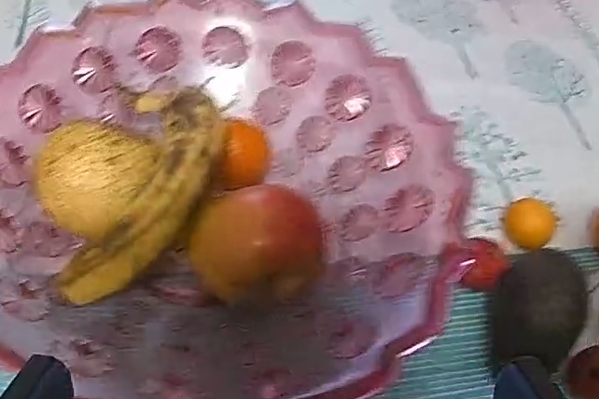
### If you moved each item into the custom-cut foam slot meant for the other, which would drop in easily, the pink tray seen at [174, 365] or the red fruit seen at [257, 247]?
the red fruit

### Would placing the red fruit seen at [257, 247] require less free space than placing the pink tray seen at [174, 365]?
yes

